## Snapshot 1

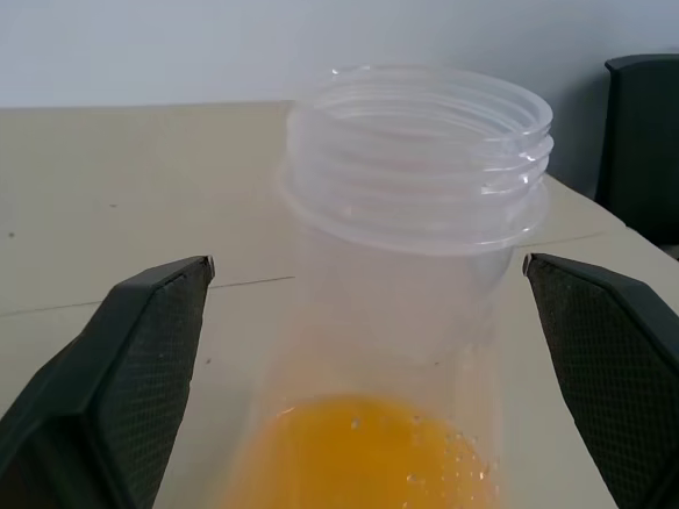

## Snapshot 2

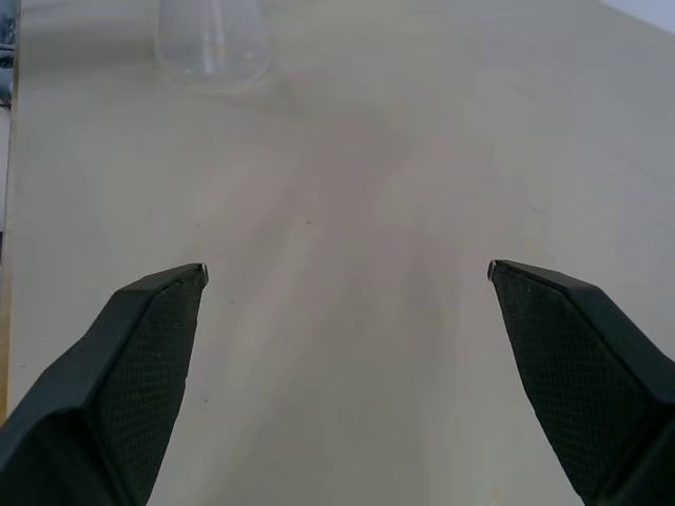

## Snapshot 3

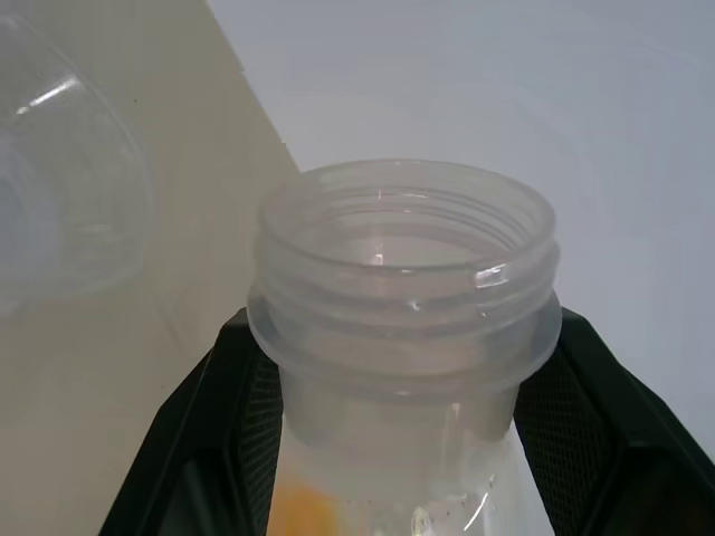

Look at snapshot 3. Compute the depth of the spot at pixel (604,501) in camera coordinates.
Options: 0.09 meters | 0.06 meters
0.06 meters
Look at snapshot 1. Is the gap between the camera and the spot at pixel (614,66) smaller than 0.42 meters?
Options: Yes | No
No
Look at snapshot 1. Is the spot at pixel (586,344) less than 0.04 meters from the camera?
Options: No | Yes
No
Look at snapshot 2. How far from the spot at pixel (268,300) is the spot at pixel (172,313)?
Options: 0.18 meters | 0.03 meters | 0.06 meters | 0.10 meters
0.10 meters
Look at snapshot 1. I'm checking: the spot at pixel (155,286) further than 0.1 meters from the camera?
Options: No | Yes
No
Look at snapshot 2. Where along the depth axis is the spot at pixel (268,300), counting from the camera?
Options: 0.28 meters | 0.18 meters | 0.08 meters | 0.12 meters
0.18 meters
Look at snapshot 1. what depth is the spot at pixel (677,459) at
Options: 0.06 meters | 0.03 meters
0.06 meters
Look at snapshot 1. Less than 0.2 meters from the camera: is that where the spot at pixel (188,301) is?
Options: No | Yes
Yes
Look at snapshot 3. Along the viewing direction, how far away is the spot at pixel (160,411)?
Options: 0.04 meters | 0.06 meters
0.06 meters
